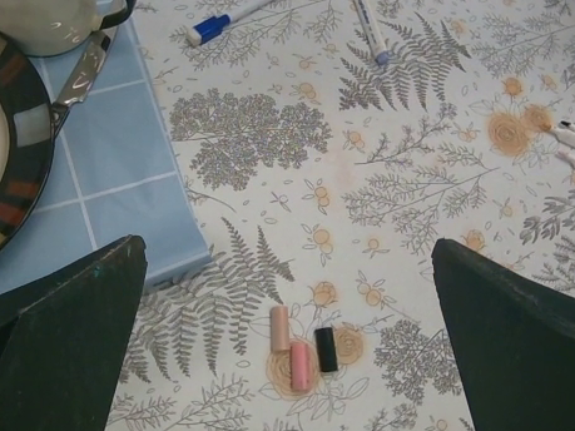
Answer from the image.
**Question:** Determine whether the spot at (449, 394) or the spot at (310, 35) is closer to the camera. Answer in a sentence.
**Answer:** In the depth comparison of the spot at (449, 394) and the spot at (310, 35), the closer one is the spot at (449, 394).

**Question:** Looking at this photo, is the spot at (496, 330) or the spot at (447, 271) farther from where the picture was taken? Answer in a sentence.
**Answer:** Looking at the spot at (496, 330) and the spot at (447, 271), the one further back is the spot at (447, 271).

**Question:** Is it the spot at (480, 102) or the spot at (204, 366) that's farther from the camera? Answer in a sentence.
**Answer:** From the camera's viewpoint, the farther of the spot at (480, 102) and the spot at (204, 366) is the spot at (480, 102).

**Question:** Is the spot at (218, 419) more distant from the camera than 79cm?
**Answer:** No

